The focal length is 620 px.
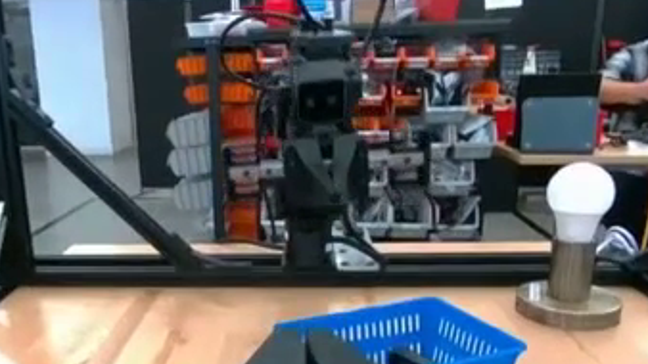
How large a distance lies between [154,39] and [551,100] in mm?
2392

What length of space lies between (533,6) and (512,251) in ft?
11.060

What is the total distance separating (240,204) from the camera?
260.8 centimetres

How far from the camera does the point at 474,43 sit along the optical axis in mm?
2238

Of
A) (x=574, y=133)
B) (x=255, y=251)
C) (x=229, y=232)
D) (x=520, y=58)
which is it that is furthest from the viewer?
(x=520, y=58)

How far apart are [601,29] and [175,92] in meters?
2.500

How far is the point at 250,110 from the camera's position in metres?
2.551

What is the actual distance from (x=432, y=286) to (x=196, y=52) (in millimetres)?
2144

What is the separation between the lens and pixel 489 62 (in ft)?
7.374

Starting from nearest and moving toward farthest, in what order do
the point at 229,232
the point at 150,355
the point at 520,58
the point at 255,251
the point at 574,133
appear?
the point at 150,355 < the point at 255,251 < the point at 574,133 < the point at 229,232 < the point at 520,58

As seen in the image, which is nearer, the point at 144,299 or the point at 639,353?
the point at 639,353

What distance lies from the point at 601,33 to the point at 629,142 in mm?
1829

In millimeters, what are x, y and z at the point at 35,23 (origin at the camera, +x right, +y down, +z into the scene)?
(-2066, -1137, 4303)

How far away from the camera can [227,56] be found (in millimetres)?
2529

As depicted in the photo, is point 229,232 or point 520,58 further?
point 520,58

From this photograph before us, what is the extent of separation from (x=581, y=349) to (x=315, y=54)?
357 millimetres

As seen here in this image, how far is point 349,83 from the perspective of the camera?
0.558 meters

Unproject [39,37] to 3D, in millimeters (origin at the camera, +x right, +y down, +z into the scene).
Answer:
(-2043, -1043, 4309)

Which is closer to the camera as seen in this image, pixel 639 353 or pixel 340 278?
pixel 639 353

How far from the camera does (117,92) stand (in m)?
4.339

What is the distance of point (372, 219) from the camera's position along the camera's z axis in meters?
2.297

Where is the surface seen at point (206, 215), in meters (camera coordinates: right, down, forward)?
(-0.538, 0.152, 2.755)

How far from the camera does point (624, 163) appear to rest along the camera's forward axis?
2.115 meters
